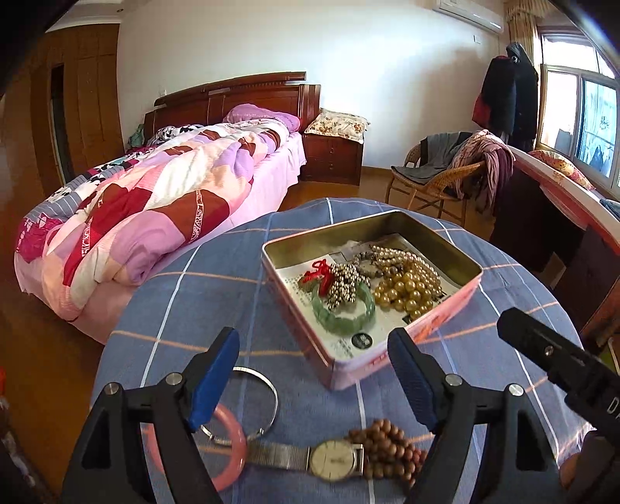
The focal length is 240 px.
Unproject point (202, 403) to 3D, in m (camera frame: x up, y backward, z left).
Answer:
(-0.045, -0.064, 0.037)

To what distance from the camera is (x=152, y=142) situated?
177.9 centimetres

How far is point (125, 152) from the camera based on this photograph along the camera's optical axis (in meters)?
2.19

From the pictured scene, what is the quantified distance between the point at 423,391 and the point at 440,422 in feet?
0.05

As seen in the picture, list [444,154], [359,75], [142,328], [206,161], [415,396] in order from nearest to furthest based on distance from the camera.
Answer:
[415,396]
[142,328]
[206,161]
[444,154]
[359,75]

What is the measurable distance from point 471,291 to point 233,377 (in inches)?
9.68

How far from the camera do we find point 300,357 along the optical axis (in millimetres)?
191

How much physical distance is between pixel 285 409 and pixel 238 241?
217mm

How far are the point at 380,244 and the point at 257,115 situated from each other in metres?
1.92

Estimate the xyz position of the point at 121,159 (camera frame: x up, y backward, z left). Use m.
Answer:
(0.881, -1.329, 1.568)

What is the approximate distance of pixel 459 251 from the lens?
0.24 m

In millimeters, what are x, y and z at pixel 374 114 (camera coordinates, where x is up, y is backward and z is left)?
(1512, -1946, -608)

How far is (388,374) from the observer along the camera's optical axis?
0.18 metres

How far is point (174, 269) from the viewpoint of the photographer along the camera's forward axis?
0.25 m

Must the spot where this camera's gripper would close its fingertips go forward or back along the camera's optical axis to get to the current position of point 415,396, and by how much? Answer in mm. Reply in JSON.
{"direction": "back", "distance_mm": 58}

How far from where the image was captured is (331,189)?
200.8 cm

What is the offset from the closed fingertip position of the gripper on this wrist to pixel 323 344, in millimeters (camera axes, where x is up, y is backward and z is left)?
(-15, -20, -7)

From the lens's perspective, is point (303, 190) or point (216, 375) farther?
point (303, 190)

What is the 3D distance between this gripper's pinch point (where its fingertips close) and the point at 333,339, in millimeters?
80

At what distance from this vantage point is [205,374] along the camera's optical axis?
72 mm

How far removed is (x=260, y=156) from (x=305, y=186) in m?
0.99

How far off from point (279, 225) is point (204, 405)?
0.940 feet

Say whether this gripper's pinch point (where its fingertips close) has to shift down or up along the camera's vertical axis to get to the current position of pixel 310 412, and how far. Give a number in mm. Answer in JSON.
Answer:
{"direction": "down", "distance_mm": 73}

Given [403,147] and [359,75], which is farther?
[403,147]

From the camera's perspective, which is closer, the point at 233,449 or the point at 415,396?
the point at 415,396

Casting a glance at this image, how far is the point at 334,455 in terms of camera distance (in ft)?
0.38

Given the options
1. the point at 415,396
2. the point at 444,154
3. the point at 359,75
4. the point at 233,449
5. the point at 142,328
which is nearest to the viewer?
the point at 415,396
